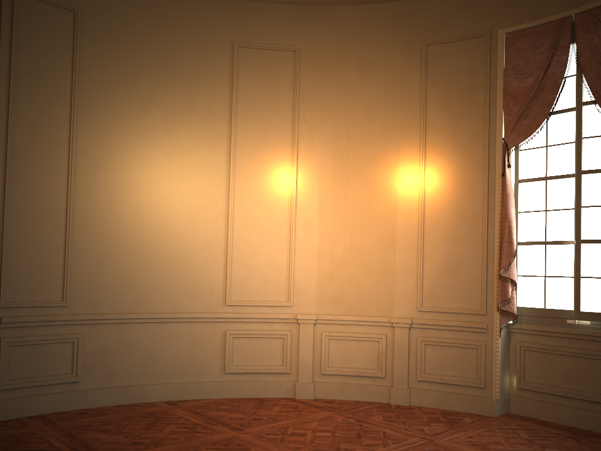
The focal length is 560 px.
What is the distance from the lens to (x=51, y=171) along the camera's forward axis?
17.4 feet

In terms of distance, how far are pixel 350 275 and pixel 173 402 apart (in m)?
2.22

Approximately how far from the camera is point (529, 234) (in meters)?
5.34

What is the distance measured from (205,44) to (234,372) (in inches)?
136

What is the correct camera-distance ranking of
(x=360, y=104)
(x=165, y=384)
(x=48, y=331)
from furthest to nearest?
(x=360, y=104)
(x=165, y=384)
(x=48, y=331)

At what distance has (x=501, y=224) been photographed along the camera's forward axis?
523 cm

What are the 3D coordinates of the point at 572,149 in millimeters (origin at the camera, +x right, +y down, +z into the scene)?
(2532, -710, 5096)

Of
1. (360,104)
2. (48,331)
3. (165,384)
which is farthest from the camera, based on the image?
(360,104)

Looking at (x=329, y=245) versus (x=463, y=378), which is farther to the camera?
(x=329, y=245)

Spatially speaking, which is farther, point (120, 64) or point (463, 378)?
point (120, 64)

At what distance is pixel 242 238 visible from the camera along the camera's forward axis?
599 centimetres

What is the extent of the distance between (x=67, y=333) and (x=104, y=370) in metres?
0.50

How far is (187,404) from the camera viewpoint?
5.51m

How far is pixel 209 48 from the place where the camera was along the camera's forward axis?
6.07 metres

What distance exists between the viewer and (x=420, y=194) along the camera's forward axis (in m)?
5.74

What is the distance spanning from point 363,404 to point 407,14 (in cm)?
412

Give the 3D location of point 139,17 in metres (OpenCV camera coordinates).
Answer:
(-1.62, -2.09, 5.84)

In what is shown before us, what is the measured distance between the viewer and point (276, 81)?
616 centimetres

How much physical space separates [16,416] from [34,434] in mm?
611

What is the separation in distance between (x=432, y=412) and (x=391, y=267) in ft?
4.93

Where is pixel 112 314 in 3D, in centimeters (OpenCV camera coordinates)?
(-183, 86, 550)

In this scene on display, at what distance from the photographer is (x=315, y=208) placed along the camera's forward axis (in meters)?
6.03

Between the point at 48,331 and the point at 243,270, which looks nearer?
the point at 48,331
